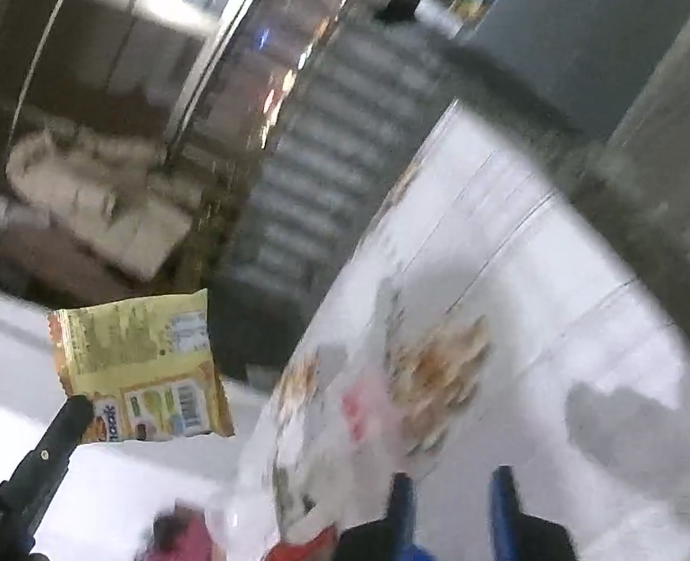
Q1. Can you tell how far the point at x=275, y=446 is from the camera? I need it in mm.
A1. The depth is 601 mm.

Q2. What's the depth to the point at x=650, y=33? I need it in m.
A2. I'd estimate 0.861 m.

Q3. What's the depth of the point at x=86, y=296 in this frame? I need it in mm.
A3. Roughly 1965 mm from the viewpoint.

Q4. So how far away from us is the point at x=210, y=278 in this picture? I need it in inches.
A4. It's about 108.5 in away.

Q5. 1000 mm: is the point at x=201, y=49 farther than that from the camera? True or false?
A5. True.

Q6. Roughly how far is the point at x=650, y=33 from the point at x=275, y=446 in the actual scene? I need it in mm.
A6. That's roughly 1137 mm.

